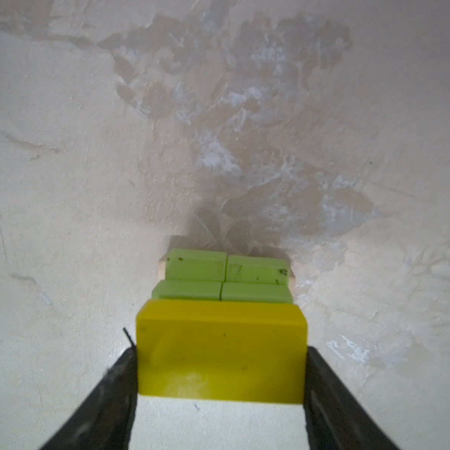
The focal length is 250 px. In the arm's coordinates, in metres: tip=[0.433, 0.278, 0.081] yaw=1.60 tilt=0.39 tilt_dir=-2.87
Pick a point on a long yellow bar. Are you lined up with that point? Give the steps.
Long yellow bar: pixel (221, 351)
Where the gripper would land: (216, 366)
Offset right in the picture ≈ 0.002 m
Offset up in the picture ≈ 0.008 m
Picture right, in the arm's axes = (cos(yaw), sin(yaw)) = (cos(1.60), sin(1.60)) = (-0.029, 1.000)
Picture up, in the arm's axes = (-sin(yaw), cos(yaw)) = (-1.000, -0.029)
Move = offset right × picture right + offset up × picture up = 0.002 × (-0.029, 1.000) + 0.008 × (-1.000, -0.029) = (-0.008, 0.002) m
Goal = tip + move = (0.433, 0.278) + (-0.008, 0.002) = (0.425, 0.280) m
Length of the move = √((-0.008)² + 0.002²) = 0.008 m
Lined up (within 0.02 m)? 0.008 < 0.02, so yes
